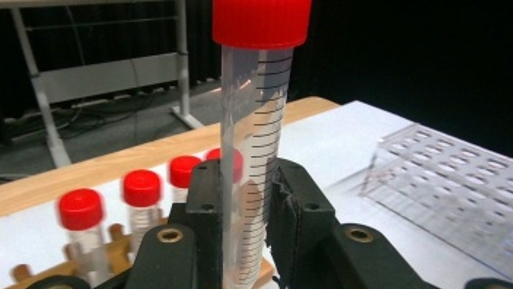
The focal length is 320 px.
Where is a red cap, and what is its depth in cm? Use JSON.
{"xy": [260, 25], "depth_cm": 5.9}
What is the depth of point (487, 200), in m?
0.270
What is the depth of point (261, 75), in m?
0.064
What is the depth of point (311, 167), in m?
0.420
